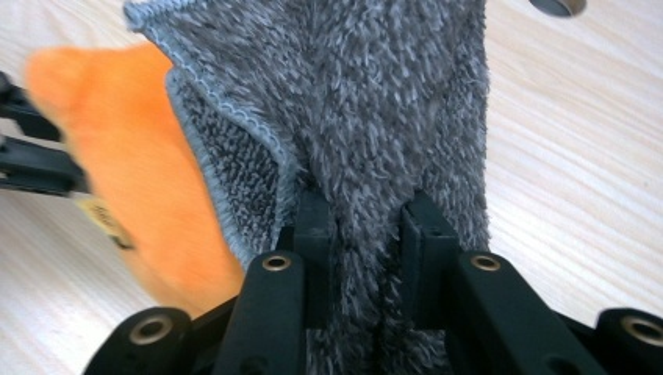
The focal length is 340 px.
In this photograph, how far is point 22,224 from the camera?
0.640 ft

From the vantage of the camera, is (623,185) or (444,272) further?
(623,185)

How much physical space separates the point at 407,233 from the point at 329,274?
0.02 meters

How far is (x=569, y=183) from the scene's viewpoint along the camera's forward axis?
0.22 meters

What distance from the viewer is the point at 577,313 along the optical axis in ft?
0.61

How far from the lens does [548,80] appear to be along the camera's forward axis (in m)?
0.25

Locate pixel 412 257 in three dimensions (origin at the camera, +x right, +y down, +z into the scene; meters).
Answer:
(0.018, 0.016, 0.077)

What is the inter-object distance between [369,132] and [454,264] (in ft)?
0.12

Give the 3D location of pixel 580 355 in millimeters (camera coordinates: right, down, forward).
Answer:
(34, 23, 46)

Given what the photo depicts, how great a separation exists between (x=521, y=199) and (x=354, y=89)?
0.568ft

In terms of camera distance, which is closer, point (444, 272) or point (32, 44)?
point (444, 272)

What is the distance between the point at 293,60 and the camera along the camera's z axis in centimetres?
9.7

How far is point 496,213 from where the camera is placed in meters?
0.21

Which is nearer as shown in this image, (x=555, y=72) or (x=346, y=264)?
(x=346, y=264)

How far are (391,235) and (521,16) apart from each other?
0.28m

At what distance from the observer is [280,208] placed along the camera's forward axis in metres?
0.10

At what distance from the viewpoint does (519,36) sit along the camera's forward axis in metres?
0.27
